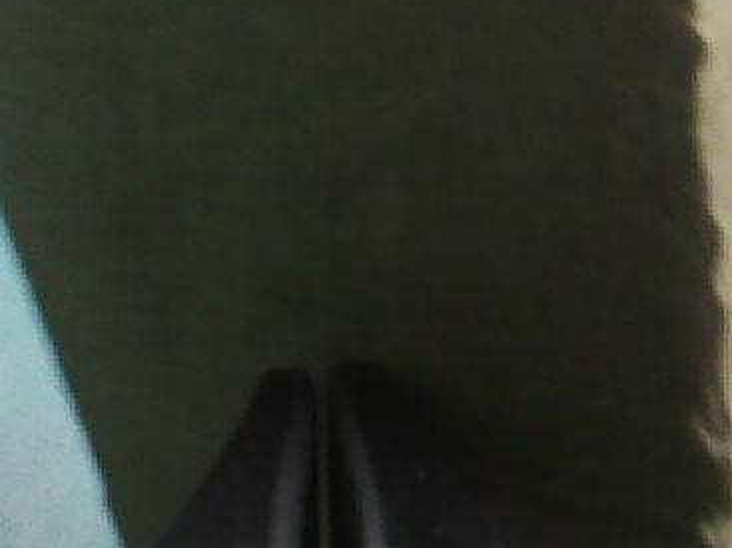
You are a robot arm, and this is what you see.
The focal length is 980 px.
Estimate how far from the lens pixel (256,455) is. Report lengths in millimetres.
95 mm

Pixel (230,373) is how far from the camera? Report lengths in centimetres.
13.6 cm

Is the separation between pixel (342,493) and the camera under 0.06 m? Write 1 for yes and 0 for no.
0

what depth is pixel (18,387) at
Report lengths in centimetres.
49.5 cm

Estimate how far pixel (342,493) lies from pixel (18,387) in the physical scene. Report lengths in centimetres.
43.2 cm

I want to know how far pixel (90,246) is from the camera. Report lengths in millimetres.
144 mm

